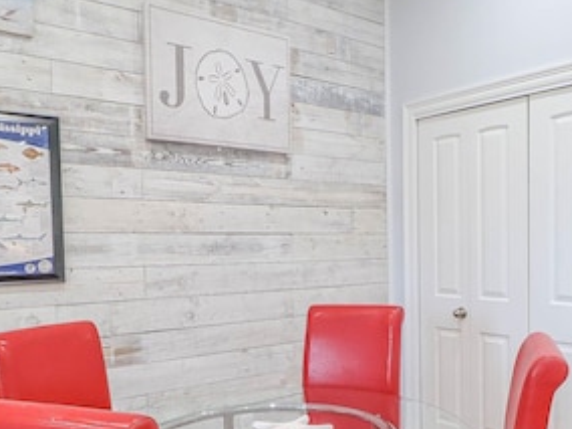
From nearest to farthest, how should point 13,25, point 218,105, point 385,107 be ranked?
point 13,25, point 218,105, point 385,107

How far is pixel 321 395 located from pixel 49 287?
1.15 metres

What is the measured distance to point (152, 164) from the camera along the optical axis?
2.92m

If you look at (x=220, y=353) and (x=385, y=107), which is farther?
(x=385, y=107)

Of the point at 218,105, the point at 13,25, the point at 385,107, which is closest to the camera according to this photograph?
the point at 13,25

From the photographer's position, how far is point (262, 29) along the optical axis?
10.7ft

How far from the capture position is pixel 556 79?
2.81 metres

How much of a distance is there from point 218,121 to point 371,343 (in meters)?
1.28

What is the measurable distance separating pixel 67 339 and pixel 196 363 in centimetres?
88

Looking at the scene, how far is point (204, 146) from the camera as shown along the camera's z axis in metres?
3.06

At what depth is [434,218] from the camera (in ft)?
11.4

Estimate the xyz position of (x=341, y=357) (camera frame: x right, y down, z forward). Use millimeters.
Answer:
(228, 580, 2533)

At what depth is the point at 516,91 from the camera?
2.99 metres

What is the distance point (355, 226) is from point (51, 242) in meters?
1.60

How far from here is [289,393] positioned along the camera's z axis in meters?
3.14

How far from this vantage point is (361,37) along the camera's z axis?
12.0 feet

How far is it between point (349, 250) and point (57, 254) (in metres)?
1.52

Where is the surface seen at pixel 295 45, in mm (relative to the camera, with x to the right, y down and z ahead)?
(64, -861, 3384)

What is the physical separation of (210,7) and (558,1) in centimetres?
160

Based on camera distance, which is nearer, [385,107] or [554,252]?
[554,252]

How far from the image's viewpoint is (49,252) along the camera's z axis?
2.63 meters

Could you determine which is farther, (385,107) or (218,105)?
(385,107)

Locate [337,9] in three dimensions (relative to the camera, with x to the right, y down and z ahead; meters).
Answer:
(0.29, -1.10, 3.55)
